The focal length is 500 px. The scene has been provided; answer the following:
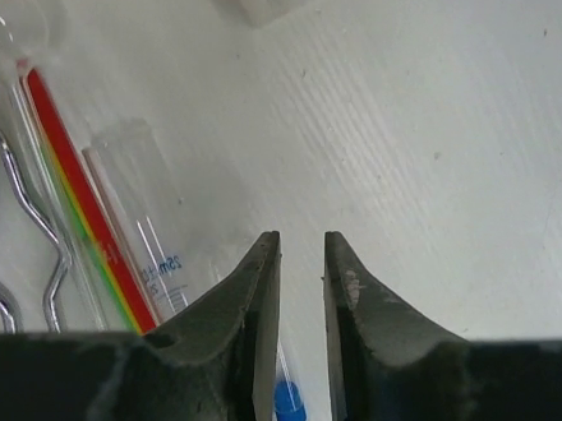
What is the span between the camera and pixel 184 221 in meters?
0.191

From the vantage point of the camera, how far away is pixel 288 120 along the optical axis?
0.189 m

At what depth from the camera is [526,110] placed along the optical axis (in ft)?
0.685

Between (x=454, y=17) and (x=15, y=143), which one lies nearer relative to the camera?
(x=15, y=143)

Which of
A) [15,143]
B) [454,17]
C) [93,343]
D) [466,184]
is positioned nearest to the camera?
[93,343]

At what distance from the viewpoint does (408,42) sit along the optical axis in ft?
0.624

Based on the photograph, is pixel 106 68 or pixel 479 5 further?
pixel 479 5

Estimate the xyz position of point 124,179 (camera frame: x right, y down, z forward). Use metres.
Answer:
(-0.056, -0.011, 0.182)

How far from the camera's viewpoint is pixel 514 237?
22.4cm

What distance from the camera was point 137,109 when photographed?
6.99 inches

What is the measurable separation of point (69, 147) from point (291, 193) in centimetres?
8.2

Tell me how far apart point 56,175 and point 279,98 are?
8.3 cm

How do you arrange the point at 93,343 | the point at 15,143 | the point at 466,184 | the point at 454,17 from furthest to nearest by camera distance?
the point at 466,184, the point at 454,17, the point at 15,143, the point at 93,343

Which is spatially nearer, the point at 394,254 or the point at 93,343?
the point at 93,343

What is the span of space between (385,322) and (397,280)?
14.0 cm

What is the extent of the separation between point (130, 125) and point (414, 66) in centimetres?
11.1

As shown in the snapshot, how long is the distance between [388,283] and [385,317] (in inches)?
5.34

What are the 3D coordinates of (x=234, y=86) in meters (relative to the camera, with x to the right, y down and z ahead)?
(-0.017, -0.046, 0.182)

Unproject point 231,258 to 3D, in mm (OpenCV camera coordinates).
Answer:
(-19, 19, 199)

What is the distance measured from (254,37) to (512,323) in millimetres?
178

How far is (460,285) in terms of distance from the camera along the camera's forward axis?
0.225m

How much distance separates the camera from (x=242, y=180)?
192mm

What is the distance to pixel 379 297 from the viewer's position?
0.094 m
